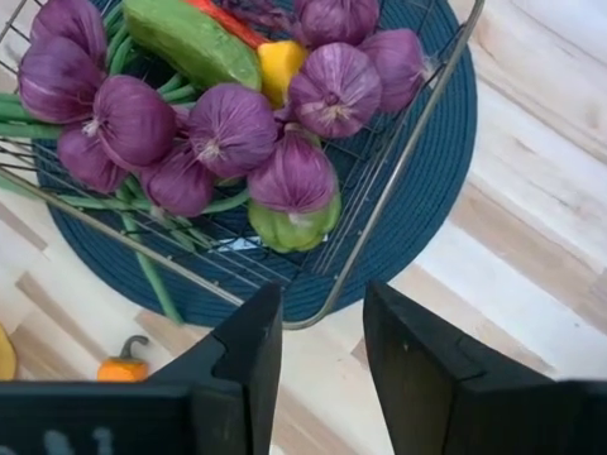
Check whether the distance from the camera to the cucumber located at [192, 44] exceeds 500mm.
No.
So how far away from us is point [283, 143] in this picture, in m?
0.232m.
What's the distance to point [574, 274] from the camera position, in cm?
33.0cm.
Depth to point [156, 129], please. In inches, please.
8.4in.
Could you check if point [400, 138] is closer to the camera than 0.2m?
No.
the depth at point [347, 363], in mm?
321mm.
